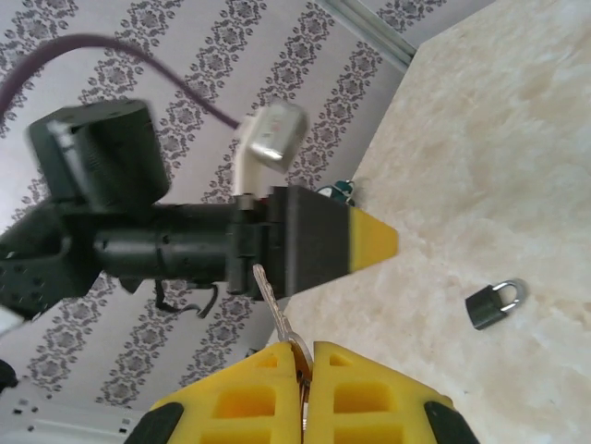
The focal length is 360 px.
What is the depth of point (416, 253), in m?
0.451
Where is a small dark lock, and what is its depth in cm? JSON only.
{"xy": [487, 309], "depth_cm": 31.3}
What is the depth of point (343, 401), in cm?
7.1
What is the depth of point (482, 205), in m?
0.391
